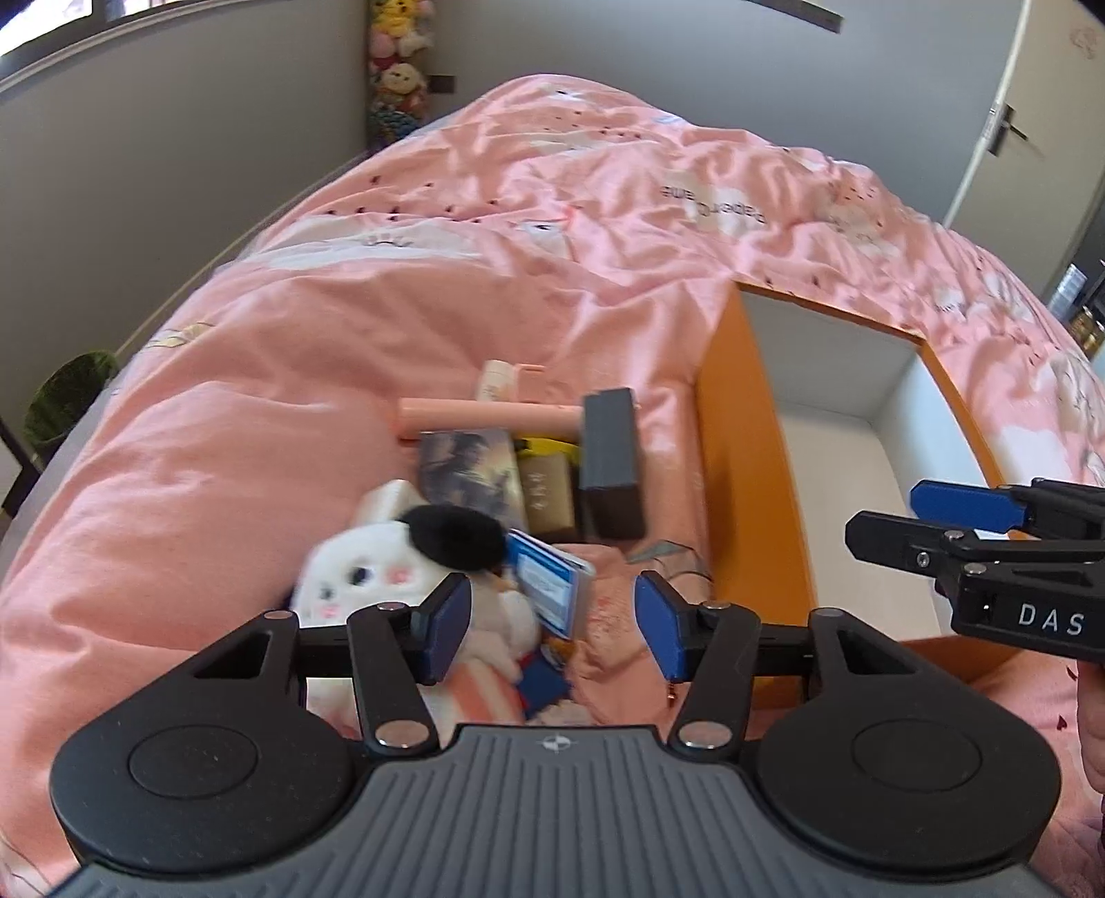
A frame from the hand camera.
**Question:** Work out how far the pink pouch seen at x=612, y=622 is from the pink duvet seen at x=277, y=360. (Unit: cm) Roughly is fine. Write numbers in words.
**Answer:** twenty-seven centimetres

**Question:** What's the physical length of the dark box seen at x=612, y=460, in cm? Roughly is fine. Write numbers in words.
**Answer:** ten centimetres

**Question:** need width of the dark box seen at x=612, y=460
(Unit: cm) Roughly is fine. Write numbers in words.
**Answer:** four centimetres

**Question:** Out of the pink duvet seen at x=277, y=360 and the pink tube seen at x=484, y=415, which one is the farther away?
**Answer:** the pink tube

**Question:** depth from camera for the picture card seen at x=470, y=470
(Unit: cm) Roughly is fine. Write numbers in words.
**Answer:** thirty-two centimetres

